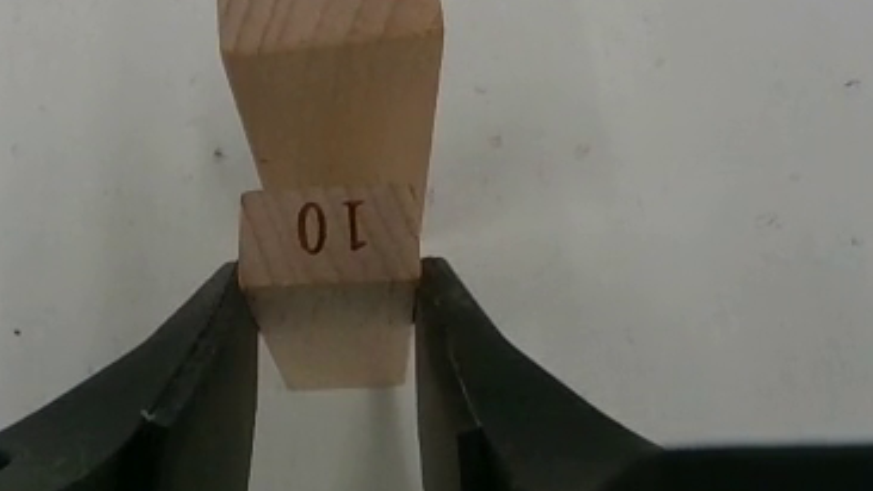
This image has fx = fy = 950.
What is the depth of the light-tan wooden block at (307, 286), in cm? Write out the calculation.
Real size ≈ 2.3 cm
Endpoints: (242, 286), (413, 286)
Size in pixels = 413 - 242 = 171 px
Distance from the camera = focal length * real size / size in pixels = 950 * 2.3 / 171 = 12.8 cm
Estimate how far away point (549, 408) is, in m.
0.09
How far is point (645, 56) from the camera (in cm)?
22.1
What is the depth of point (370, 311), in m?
0.14
